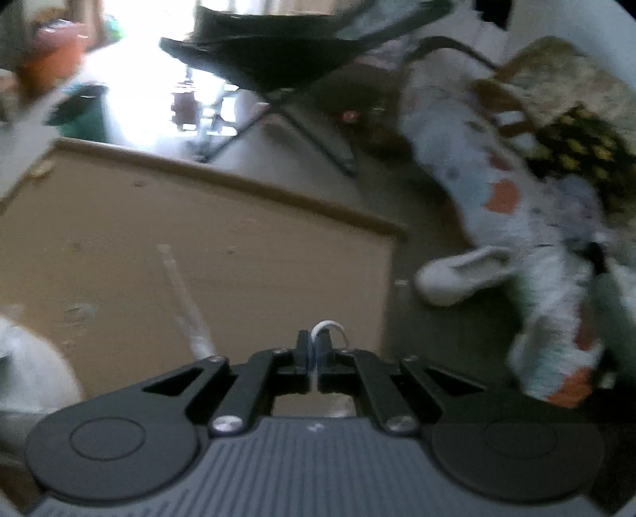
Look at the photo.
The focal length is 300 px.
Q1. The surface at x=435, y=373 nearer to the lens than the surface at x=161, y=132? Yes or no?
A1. Yes

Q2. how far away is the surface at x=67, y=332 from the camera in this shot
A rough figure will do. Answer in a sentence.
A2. From where the picture was taken, the surface at x=67, y=332 is about 7 in away.

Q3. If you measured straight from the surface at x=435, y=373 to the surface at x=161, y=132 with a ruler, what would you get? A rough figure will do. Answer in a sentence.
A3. Measured in 3D, the distance from the surface at x=435, y=373 to the surface at x=161, y=132 is 52 in.

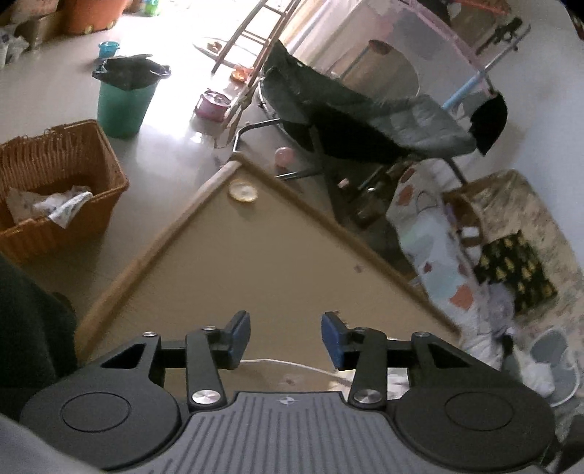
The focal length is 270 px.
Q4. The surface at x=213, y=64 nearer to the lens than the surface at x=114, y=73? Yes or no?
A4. No

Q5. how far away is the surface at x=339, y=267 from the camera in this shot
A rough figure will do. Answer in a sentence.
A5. From where the picture was taken, the surface at x=339, y=267 is about 14 in away.

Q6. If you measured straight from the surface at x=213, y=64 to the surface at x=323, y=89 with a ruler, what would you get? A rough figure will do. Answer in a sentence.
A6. Measured in 3D, the distance from the surface at x=213, y=64 to the surface at x=323, y=89 is 45 in.

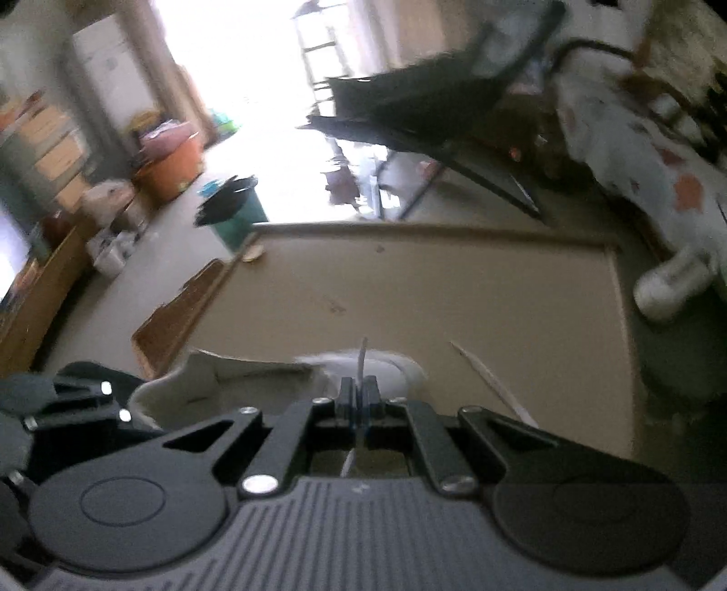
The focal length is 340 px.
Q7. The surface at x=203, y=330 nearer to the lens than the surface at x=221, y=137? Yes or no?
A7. Yes

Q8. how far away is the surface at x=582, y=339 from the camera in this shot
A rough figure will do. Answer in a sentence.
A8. From where the picture was taken, the surface at x=582, y=339 is about 9 in away.

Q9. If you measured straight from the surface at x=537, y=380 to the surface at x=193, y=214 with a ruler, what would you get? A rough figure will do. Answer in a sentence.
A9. Measured in 3D, the distance from the surface at x=537, y=380 to the surface at x=193, y=214 is 78 in.

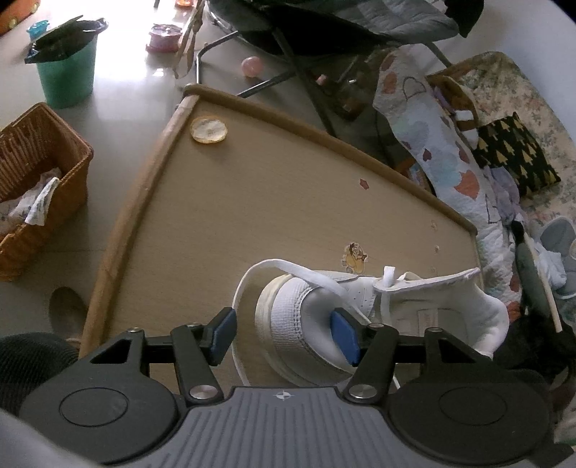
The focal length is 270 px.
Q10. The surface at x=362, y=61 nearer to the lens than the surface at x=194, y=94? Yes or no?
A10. No

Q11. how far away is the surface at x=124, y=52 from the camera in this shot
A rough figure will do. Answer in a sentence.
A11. From where the picture was taken, the surface at x=124, y=52 is about 31 in away.

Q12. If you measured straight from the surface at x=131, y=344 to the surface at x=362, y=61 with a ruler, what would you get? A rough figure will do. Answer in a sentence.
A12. Measured in 3D, the distance from the surface at x=131, y=344 to the surface at x=362, y=61 is 55 in.

